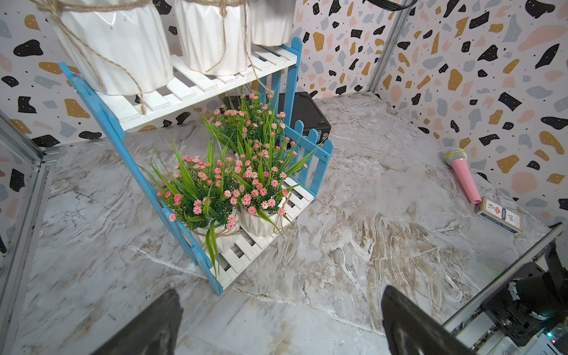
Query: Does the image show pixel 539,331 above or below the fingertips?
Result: In the image, pixel 539,331 is below the fingertips.
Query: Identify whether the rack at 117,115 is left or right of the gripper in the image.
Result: left
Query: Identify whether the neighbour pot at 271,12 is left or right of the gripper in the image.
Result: left
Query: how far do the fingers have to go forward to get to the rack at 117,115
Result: Around 13.8 cm forward.
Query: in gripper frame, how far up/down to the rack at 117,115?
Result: Move the gripper 5.7 cm up.
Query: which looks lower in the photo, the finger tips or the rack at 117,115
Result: In the photo, the finger tips appear lower than the rack at 117,115.
